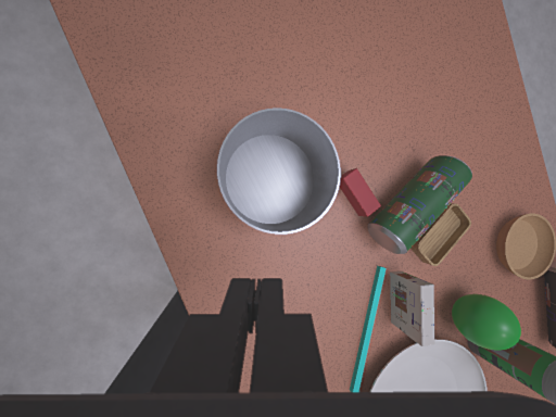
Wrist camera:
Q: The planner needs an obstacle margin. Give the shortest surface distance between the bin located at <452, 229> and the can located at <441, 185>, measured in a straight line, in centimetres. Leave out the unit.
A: 2.1
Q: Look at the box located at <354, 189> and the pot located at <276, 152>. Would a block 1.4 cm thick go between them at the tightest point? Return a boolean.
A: true
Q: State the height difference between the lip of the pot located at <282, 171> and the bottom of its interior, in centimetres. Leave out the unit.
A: 6.6
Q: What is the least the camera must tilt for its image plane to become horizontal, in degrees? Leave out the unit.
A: 11
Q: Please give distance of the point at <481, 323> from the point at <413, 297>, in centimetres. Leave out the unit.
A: 9.7
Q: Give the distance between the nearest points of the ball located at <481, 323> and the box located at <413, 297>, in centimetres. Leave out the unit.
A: 6.4
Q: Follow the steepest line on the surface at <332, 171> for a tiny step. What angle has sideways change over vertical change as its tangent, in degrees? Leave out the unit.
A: 1
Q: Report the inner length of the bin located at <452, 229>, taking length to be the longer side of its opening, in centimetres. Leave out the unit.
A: 8.3
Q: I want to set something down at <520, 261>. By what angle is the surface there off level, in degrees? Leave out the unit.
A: 0
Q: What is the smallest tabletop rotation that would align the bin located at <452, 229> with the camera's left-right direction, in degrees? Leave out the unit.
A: 45
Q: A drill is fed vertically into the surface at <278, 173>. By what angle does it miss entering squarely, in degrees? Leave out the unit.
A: 0
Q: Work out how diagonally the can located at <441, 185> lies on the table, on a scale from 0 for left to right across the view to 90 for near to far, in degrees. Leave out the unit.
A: 44
